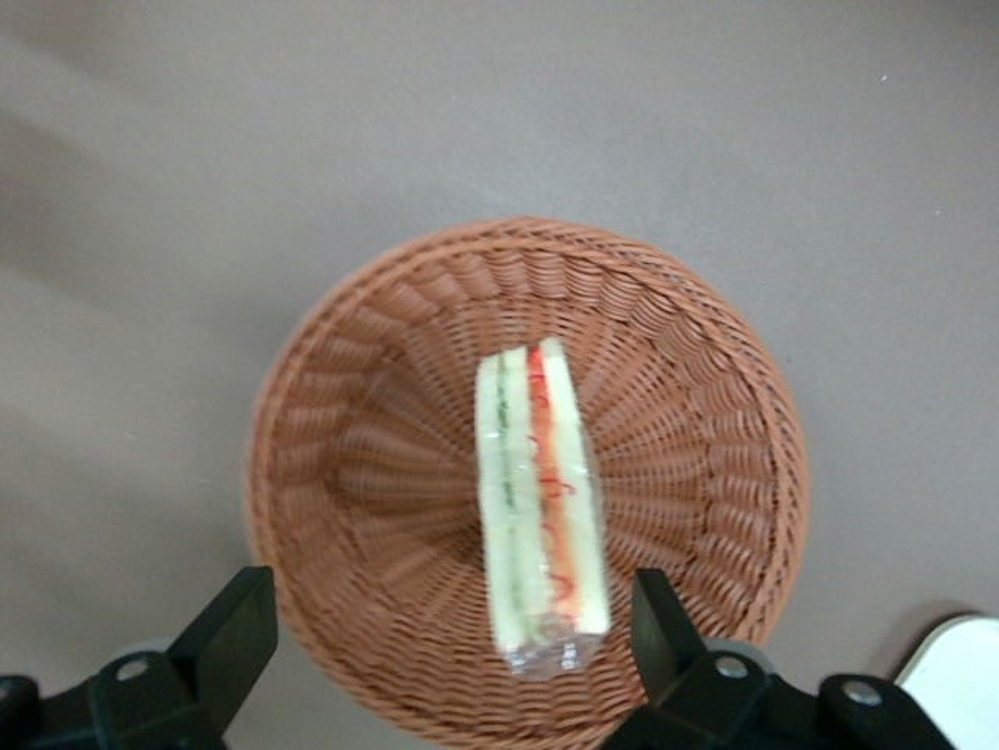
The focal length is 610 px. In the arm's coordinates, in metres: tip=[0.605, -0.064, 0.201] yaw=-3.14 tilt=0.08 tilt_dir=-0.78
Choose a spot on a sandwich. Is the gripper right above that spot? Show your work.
Sandwich: pixel (540, 505)
Going straight down, the gripper lands at: (490, 466)
Error right in the image ≈ 0.023 m
Error up in the image ≈ -0.014 m
Image right, in the arm's axes = (cos(yaw), sin(yaw)) = (cos(-3.14), sin(-3.14)) = (-1.000, -0.002)
Image up, in the arm's axes = (-sin(yaw), cos(yaw)) = (0.002, -1.000)
Move = error right × image right + error up × image up = 0.023 × (-1.000, -0.002) + (-0.014) × (0.002, -1.000) = (-0.023, 0.014) m
Goal = tip + move = (0.605, -0.064) + (-0.023, 0.014) = (0.582, -0.050) m
Distance to move = √((-0.023)² + 0.014²) = 0.027 m
Lined up (within 0.02 m)? 0.027 ≥ 0.02, so no
